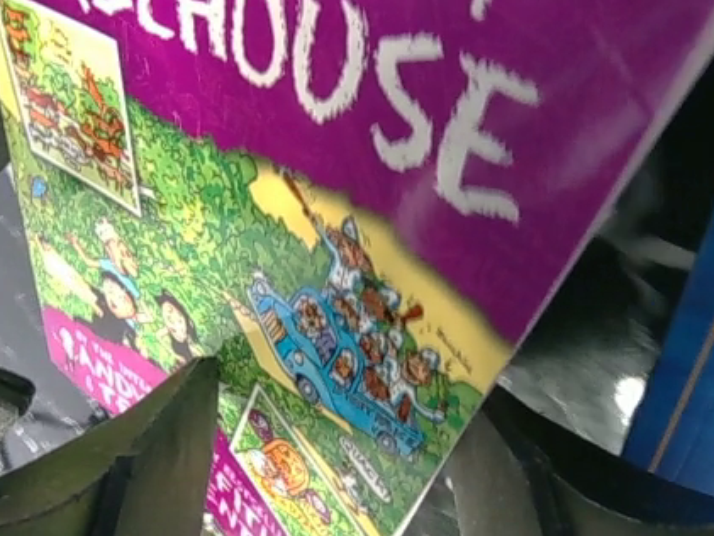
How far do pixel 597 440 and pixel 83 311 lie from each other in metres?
0.133

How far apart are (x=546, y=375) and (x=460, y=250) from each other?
2.56 inches

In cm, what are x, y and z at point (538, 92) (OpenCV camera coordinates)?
(1.9, -1.8, 7.0)

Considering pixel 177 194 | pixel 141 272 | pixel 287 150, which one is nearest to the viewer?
pixel 287 150

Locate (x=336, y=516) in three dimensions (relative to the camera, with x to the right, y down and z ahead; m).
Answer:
(-0.004, 0.052, 0.137)

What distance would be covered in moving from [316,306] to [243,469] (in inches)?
2.60

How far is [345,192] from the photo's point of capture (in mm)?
93

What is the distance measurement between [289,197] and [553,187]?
42 mm

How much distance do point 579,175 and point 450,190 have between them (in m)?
0.017

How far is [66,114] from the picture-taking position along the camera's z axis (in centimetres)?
13.2

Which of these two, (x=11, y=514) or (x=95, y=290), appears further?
(x=95, y=290)

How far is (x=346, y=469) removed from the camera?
0.128 metres

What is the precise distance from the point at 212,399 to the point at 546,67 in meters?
0.099

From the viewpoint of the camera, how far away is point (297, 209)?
0.331 ft

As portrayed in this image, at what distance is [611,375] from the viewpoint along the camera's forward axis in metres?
0.131

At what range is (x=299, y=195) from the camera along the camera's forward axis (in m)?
0.099

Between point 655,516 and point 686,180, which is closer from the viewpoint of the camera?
point 655,516

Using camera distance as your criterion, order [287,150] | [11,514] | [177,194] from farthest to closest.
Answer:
[177,194] > [287,150] > [11,514]

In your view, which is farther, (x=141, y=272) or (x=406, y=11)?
(x=141, y=272)

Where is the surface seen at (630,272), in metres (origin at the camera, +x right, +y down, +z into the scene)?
(0.048, 0.001, 0.117)

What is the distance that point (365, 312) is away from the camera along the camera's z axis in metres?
0.102

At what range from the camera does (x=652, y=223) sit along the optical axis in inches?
4.33

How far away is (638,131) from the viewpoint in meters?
0.066
